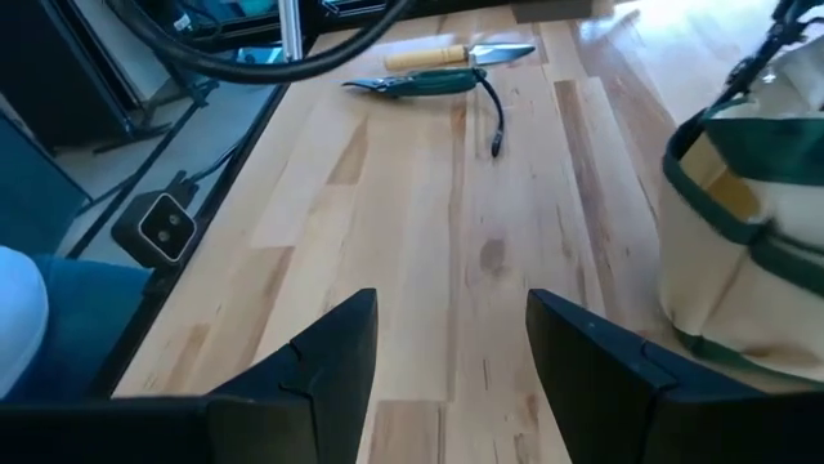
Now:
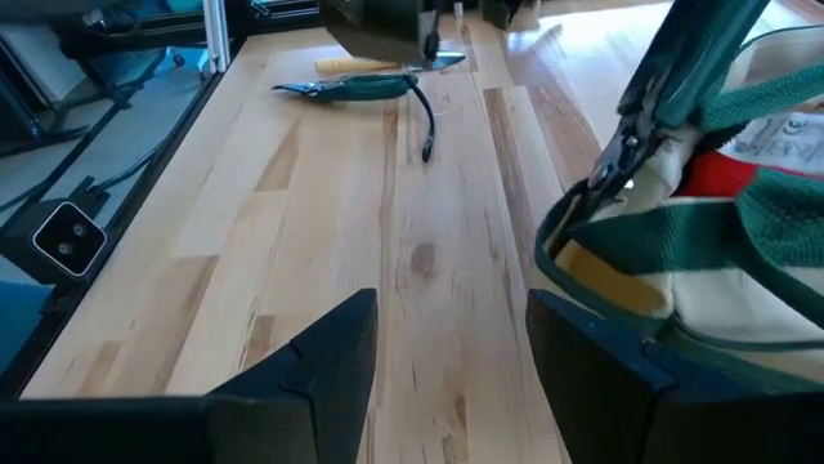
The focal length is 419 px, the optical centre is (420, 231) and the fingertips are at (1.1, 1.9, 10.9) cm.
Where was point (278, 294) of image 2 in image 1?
[350, 285]
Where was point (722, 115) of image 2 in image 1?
out of view
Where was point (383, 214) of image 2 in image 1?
[452, 210]
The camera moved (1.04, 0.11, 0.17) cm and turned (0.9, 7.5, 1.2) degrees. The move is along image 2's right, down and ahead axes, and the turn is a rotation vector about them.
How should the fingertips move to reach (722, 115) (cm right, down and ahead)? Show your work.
In image 1: out of view, so can't triangulate
Estimated depth ≈ 13.7 cm
Right of the camera = (x − centre x) × depth / focal length = (722 − 420) × 13.7 / 419 = 9.9 cm
Down from the camera = (y − centre y) × depth / focal length = (115 − 231) × 13.7 / 419 = -3.8 cm
Offset = (right, down, depth) − fingertips = (9.9, -3.8, 13.7) − (1.1, 1.9, 10.9) = (8.8, -5.7, 2.8) cm
If I closed now, would that point be between the fingertips? no
